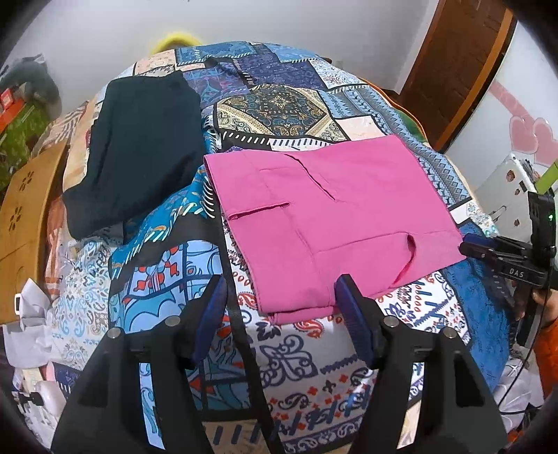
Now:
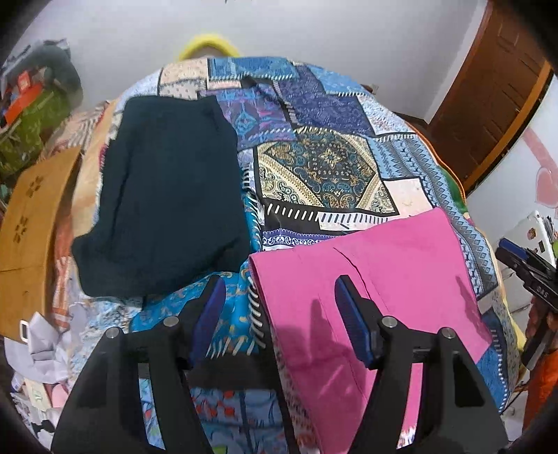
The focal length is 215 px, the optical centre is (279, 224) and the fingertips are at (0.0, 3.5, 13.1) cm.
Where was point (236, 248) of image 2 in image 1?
[196, 160]
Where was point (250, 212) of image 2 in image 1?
[209, 139]
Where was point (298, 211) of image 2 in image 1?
[250, 137]
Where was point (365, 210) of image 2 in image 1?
[315, 136]
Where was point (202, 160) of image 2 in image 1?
[170, 114]
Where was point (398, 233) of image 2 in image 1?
[351, 152]
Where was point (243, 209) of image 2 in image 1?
[204, 140]
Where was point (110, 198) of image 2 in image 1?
[95, 157]
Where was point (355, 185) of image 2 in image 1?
[303, 119]
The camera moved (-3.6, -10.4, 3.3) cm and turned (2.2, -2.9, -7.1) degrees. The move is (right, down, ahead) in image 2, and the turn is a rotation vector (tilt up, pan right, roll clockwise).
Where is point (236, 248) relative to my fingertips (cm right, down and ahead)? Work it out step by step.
Same point in image 1: (196, 160)
Lens distortion: too large to triangulate
Depth ≈ 21.1 cm
Right of the camera = (x − centre x) × depth ÷ focal length = (236 − 279) × 21.1 ÷ 215 = -4.2 cm
Down from the camera = (y − centre y) × depth ÷ focal length = (248 − 224) × 21.1 ÷ 215 = 2.4 cm
Offset = (right, down, depth) − fingertips = (-4.2, 2.4, 21.1) − (0.0, 3.5, 13.1) = (-4.2, -1.1, 8.0) cm
Is that point where the fingertips would close? no
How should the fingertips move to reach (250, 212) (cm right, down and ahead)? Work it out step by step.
Same point in image 1: (209, 139)
Lens distortion: too large to triangulate
Depth ≈ 24.8 cm
Right of the camera = (x − centre x) × depth ÷ focal length = (250 − 279) × 24.8 ÷ 215 = -3.3 cm
Down from the camera = (y − centre y) × depth ÷ focal length = (212 − 224) × 24.8 ÷ 215 = -1.4 cm
Offset = (right, down, depth) − fingertips = (-3.3, -1.4, 24.8) − (0.0, 3.5, 13.1) = (-3.3, -4.9, 11.7) cm
Is that point where the fingertips would close? no
